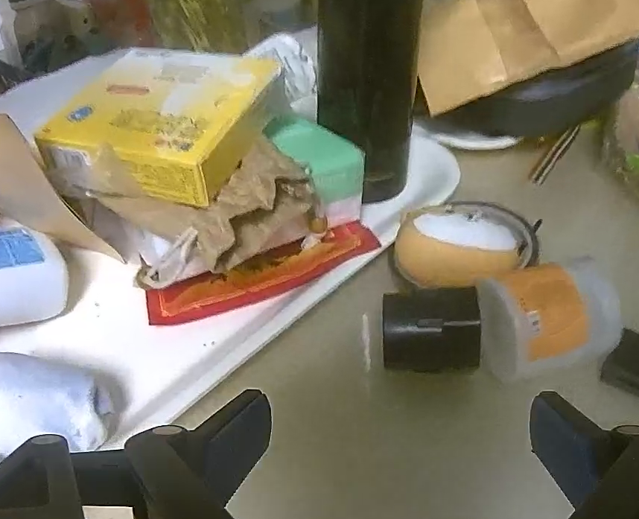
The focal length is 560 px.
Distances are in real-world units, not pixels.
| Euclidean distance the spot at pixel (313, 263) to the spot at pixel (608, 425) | 0.183 m |
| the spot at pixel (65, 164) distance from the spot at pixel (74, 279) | 0.089 m |
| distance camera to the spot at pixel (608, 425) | 0.239 m |
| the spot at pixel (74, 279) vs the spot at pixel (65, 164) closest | the spot at pixel (65, 164) |
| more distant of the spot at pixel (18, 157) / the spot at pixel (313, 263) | the spot at pixel (313, 263) |
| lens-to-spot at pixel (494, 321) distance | 0.245 m |
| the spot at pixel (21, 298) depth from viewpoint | 0.272 m |
